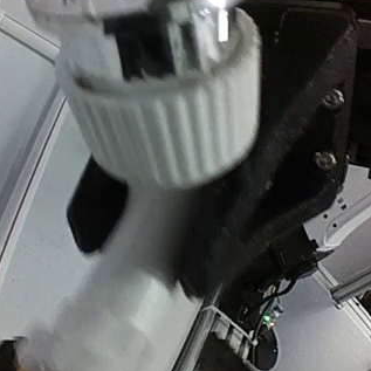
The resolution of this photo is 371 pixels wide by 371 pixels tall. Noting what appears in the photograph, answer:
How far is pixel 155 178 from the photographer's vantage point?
76mm

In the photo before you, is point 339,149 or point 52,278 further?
point 52,278

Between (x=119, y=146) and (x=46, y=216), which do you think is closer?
(x=119, y=146)

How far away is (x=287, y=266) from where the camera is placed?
568 mm

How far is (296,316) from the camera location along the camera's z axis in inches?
27.77

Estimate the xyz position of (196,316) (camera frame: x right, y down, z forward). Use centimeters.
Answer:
(2.0, 18.5, 54.8)

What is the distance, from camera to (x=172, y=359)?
1.556ft

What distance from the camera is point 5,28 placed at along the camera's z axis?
1.892ft

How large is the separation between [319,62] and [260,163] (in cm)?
3.2

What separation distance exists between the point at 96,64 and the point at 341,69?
6.7 centimetres

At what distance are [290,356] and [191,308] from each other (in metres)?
0.23

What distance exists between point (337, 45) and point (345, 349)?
83.9cm

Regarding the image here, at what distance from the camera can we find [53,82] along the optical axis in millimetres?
601

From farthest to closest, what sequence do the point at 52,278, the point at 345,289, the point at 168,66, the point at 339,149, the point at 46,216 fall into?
the point at 345,289
the point at 46,216
the point at 52,278
the point at 339,149
the point at 168,66

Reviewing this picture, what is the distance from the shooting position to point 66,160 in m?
0.53

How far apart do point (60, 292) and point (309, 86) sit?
1.276 feet

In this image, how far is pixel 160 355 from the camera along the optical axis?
1.533ft

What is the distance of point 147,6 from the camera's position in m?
0.06

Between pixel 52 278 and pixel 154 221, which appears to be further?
pixel 52 278

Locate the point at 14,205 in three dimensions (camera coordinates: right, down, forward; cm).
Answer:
(-19.6, 2.5, 43.0)

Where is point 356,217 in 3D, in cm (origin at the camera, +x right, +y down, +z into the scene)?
(22.6, 4.4, 49.6)

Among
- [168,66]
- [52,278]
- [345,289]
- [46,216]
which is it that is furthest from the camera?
[345,289]

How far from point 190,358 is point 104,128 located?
47.9 cm
